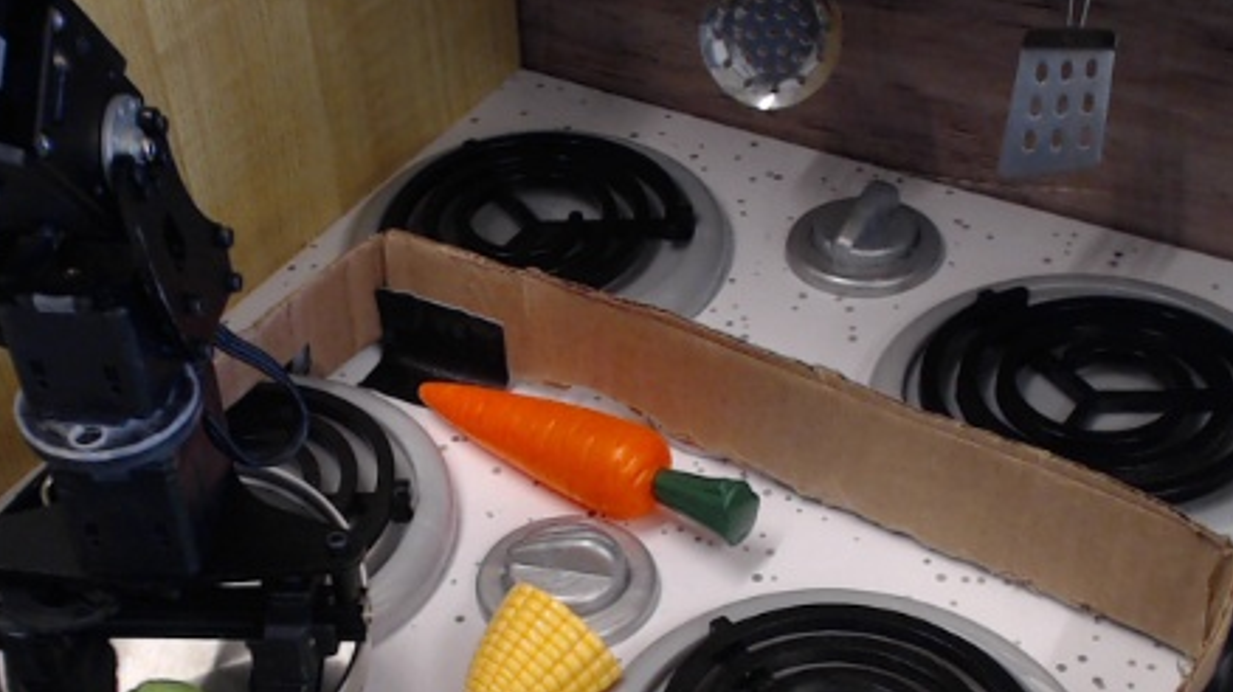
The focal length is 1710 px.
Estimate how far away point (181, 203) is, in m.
0.349
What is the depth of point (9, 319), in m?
0.350
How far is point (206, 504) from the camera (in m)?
0.406
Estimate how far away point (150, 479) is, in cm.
37.8
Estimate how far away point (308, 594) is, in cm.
41.1
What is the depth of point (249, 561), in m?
0.404
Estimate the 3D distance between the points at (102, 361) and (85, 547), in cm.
5.7
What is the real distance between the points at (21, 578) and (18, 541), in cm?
1.1
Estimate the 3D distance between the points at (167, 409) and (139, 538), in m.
0.035
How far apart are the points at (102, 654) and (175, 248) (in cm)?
13.7
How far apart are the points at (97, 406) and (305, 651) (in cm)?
8.1
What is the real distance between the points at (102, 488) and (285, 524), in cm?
4.8
